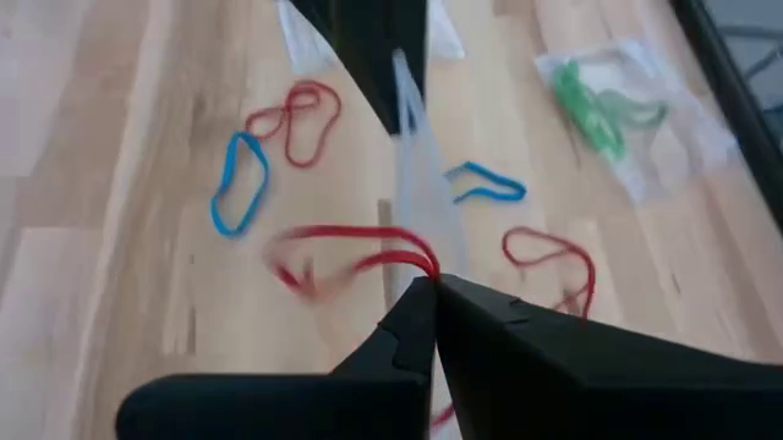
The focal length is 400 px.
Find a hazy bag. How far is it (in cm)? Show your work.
Pixel: (640, 117)
Edge pixels: (588, 51), (690, 177)
Size in the image = sqrt((690 - 588)^2 + (177 - 51)^2) = 162 px
Actual size ≈ 15.6 cm
Depth = focal length * actual size / size in the image = 400 * 15.6 / 162 = 38.5 cm
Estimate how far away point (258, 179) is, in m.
0.281
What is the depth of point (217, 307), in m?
0.243
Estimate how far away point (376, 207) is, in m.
0.288
